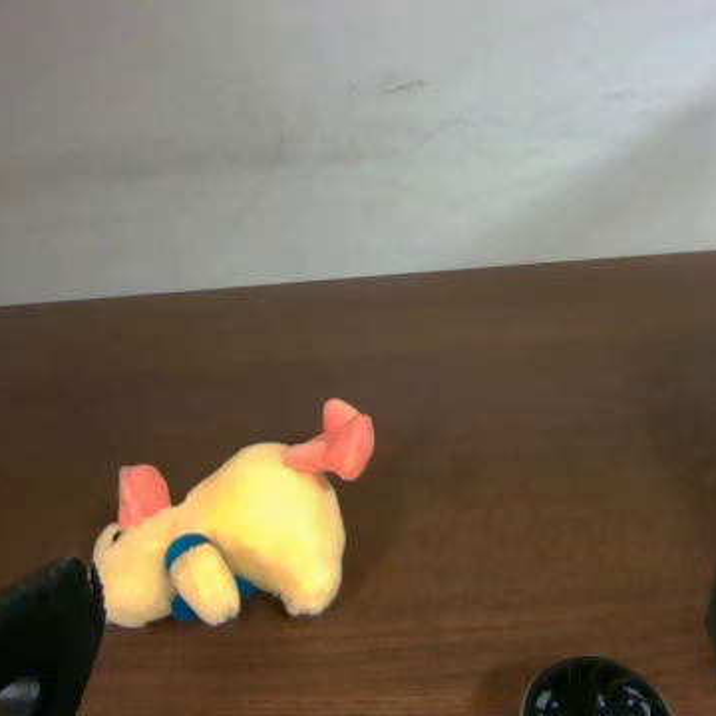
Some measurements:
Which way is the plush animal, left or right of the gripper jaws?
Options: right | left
left
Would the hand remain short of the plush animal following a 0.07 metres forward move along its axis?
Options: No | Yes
Yes
